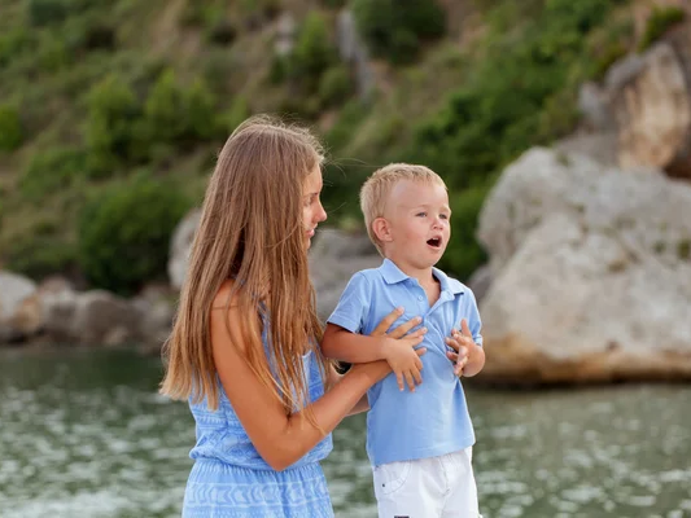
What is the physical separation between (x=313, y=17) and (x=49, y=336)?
20.1m

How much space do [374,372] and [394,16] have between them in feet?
148

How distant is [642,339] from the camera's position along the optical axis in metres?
21.5

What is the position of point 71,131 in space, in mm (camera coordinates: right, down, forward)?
(-14322, -6686, 62806)

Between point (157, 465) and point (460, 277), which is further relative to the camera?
point (460, 277)

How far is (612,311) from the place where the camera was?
21805 mm

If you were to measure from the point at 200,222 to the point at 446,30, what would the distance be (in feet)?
153

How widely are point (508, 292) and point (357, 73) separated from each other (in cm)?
3122

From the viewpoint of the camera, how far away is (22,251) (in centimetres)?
5087

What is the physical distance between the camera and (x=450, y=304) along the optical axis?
12.8 ft

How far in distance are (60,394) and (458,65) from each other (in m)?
23.5

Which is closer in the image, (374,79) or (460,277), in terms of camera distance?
(460,277)

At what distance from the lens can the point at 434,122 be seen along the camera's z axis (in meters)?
37.5

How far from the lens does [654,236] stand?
2334cm

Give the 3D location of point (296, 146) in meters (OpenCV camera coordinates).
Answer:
(-0.14, -0.33, 3.49)

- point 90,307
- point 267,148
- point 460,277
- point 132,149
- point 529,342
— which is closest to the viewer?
point 267,148

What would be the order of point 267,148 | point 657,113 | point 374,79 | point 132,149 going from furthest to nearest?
point 132,149, point 374,79, point 657,113, point 267,148

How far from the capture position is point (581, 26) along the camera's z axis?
116 feet

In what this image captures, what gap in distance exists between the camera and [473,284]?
26608 mm

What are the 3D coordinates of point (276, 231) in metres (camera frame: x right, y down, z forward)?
(-0.19, -0.08, 3.40)

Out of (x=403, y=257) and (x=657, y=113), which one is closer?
(x=403, y=257)

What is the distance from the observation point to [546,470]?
14551mm

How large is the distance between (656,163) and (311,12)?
3045 centimetres
